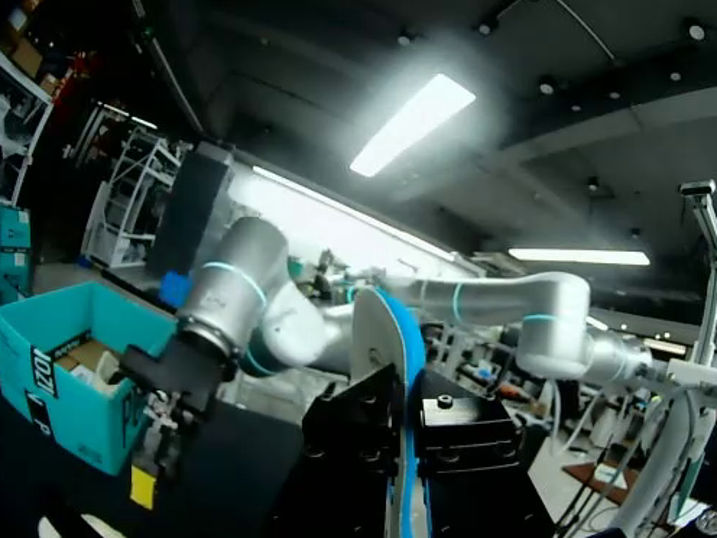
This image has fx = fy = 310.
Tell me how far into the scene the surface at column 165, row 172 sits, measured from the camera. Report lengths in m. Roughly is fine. Roughly 3.9 m
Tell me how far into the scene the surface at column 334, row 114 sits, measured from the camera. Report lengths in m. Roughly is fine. Roughly 3.3 m
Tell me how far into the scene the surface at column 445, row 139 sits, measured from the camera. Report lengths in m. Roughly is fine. Roughly 2.9 m
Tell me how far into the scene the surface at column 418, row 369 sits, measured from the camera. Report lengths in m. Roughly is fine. Roughly 0.1 m
